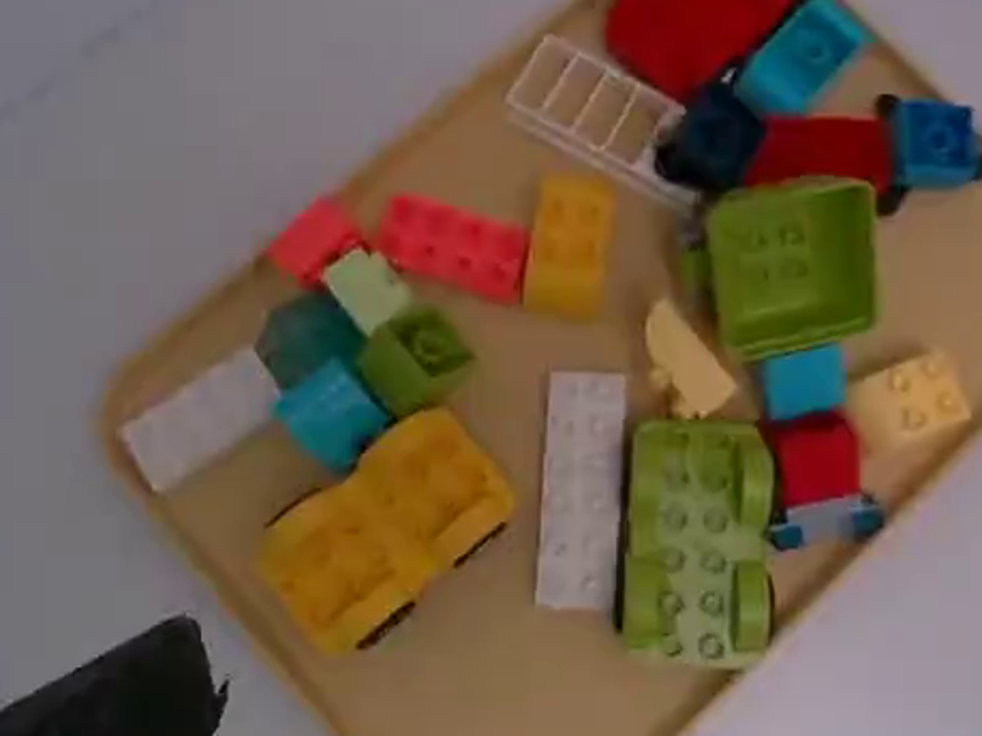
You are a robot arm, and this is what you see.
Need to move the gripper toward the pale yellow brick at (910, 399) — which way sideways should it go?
right
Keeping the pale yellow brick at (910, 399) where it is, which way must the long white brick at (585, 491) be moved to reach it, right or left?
right
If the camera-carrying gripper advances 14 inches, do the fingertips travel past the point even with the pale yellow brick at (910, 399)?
Yes.
